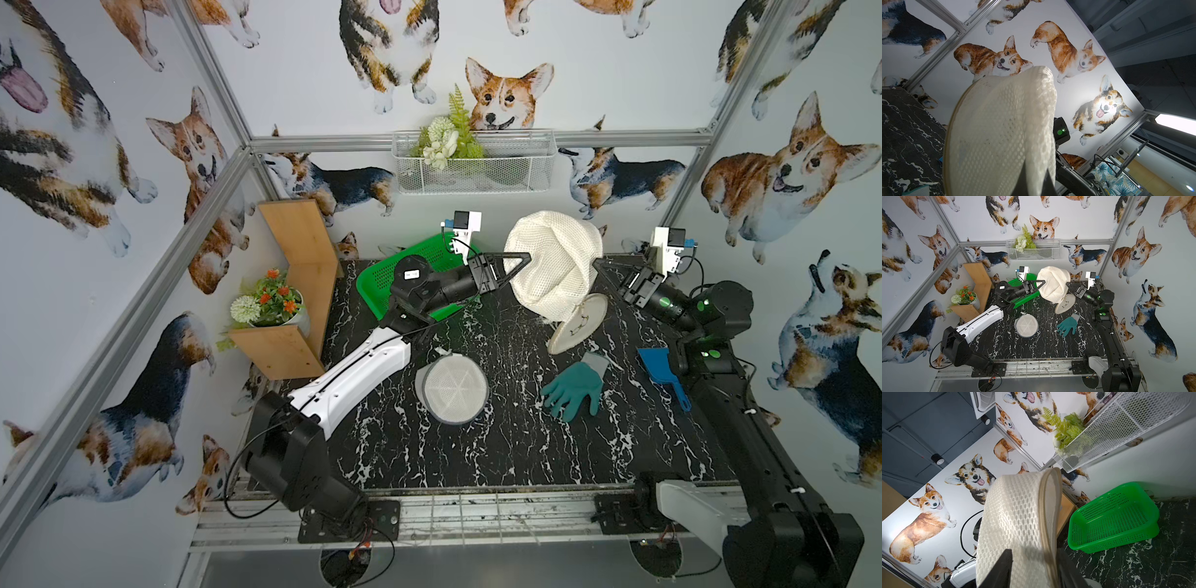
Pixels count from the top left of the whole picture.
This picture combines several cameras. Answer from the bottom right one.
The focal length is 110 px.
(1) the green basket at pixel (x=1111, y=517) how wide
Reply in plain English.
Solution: The green basket at pixel (x=1111, y=517) is roughly 25.2 centimeters across.
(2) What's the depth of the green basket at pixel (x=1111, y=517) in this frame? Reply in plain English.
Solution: From the lens, the green basket at pixel (x=1111, y=517) is about 58.6 centimeters away.
